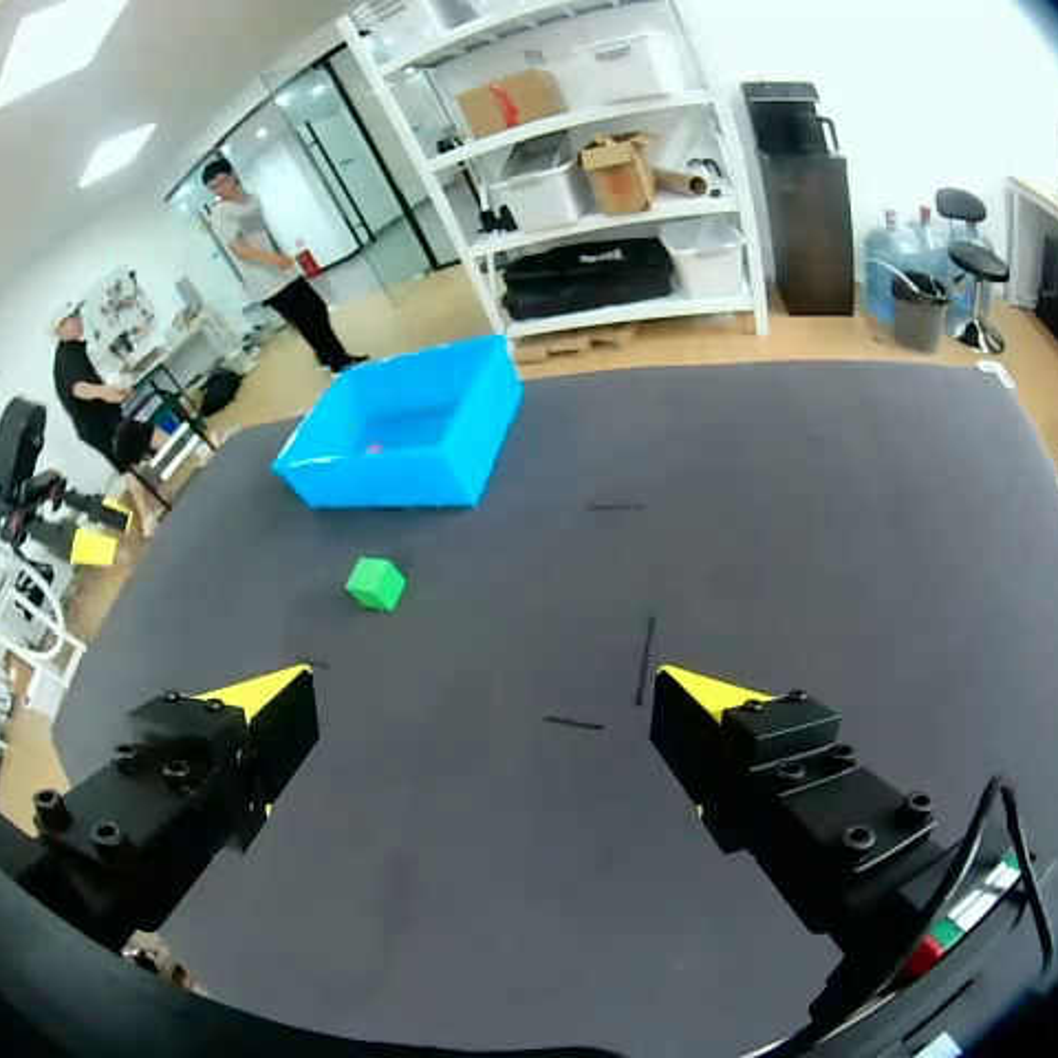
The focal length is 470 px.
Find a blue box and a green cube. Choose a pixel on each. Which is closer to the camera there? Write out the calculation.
Blue box: pixel (380, 477), depth ≈ 40.3 cm
Green cube: pixel (375, 585), depth ≈ 34.6 cm
Compare the depths: 34.6 < 40.3
Closer to the camera: green cube
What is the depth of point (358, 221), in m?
3.341
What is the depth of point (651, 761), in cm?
22.0
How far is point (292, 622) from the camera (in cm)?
39.5
